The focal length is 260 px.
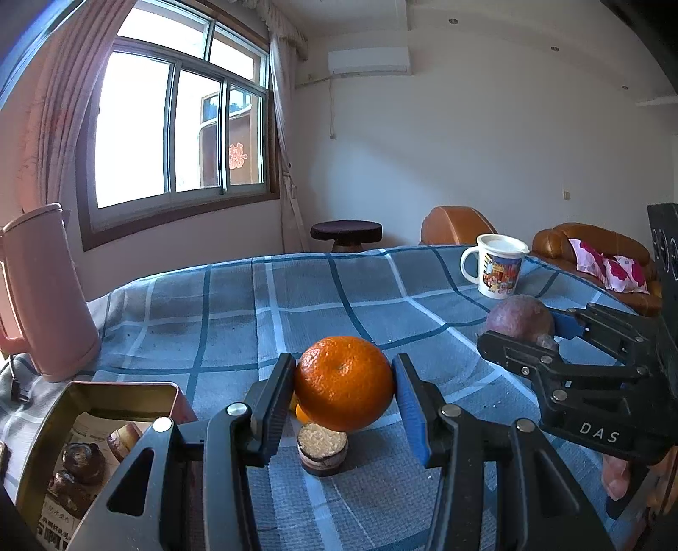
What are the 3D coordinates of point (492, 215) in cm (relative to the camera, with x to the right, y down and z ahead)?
(147.6, -74.7, 215.6)

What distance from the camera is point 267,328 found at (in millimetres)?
317

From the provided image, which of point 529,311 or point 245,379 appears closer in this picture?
point 529,311

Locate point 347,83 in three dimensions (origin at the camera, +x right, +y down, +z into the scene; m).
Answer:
(0.060, -2.060, 1.961)

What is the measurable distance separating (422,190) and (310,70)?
1.734m

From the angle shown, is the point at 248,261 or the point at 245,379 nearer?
the point at 245,379

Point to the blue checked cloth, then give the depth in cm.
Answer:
(297, 297), 37.6 cm

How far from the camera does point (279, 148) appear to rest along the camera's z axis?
2.091m

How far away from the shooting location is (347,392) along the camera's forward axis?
0.097m

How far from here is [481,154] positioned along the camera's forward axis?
6.400 ft

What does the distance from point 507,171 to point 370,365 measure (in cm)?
270.9

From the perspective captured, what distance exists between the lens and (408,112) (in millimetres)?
1965

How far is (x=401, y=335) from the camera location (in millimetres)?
311

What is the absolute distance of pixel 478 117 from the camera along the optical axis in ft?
5.923

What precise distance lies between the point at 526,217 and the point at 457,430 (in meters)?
2.812

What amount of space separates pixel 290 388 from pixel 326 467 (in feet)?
0.269

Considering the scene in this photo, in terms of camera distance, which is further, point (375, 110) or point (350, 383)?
point (375, 110)

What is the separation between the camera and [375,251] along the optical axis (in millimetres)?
469
